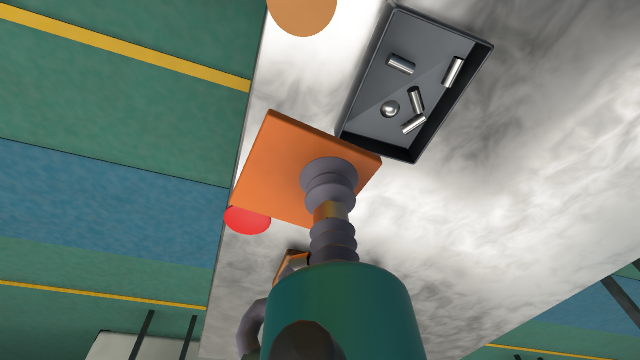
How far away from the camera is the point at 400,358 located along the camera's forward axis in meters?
0.057

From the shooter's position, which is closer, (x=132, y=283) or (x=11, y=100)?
(x=11, y=100)

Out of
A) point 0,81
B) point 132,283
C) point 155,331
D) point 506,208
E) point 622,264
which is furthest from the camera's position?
point 155,331

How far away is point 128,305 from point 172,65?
2268 millimetres

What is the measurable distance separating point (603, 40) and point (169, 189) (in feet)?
5.765

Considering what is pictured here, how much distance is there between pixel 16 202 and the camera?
5.476ft

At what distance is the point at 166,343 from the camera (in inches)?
112.09

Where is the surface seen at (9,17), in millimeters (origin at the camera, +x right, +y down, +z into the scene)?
(-1134, -593, 1067)

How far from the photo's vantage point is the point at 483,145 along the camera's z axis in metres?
0.469

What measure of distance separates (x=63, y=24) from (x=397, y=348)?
1539 mm

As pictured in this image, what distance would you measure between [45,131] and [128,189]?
44.0 centimetres

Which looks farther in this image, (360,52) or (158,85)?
(158,85)

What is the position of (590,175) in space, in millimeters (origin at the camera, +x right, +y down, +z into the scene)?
(478, -8, 516)

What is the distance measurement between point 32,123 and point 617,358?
240.48 inches

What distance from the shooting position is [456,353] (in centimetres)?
106.7

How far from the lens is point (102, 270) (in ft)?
7.048

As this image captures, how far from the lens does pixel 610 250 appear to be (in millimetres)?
667

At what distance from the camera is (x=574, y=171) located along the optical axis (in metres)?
0.509

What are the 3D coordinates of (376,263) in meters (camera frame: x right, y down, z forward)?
(0.131, 0.194, 0.678)

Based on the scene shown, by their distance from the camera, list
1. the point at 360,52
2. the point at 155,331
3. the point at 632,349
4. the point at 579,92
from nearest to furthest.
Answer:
the point at 360,52 < the point at 579,92 < the point at 155,331 < the point at 632,349

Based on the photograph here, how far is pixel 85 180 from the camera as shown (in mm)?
1576

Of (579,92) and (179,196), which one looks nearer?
(579,92)

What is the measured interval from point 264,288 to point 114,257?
6.121ft
